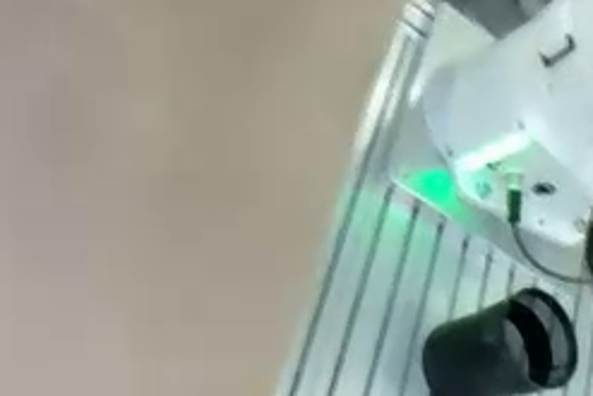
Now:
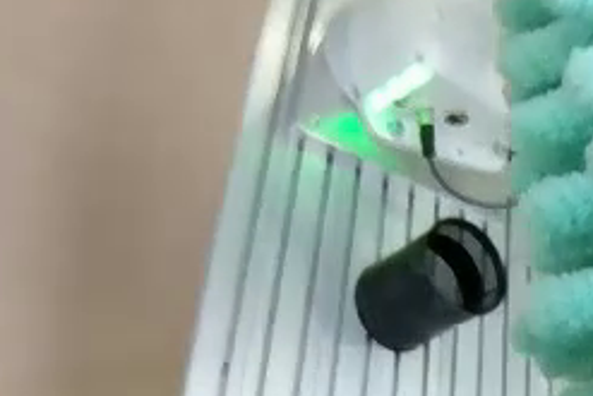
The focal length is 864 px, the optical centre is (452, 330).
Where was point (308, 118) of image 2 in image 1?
[398, 170]
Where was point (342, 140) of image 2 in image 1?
[429, 195]
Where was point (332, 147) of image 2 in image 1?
[419, 201]
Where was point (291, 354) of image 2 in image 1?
out of view
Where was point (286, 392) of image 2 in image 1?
out of view
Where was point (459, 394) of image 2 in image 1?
out of view
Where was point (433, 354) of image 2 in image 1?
out of view
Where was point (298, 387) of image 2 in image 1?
out of view
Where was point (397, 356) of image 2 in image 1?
out of view
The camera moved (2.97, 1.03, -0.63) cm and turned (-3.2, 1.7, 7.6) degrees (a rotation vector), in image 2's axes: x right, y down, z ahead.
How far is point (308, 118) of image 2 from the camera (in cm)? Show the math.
Match in image 1: (398, 170)
Lens distortion: too large to triangulate
Depth ≈ 59.3 cm
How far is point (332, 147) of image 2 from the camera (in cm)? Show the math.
Match in image 1: (419, 201)
Lens distortion: small
With the camera's turn undone = (419, 201) rotated by (3.2, -1.7, -7.6) degrees = (373, 158)
Parallax in x = 373 − 332 = 41 px
Pixels from centre = 373 − 452 = -79 px
Depth = (focal length × move right − pixels from centre × move ahead) / parallax = (864 × 2.97 − (-79) × (-0.63)) / 41 = (2566.08 − 49.77) / 41 = 2516.31 / 41 = 61.4 cm
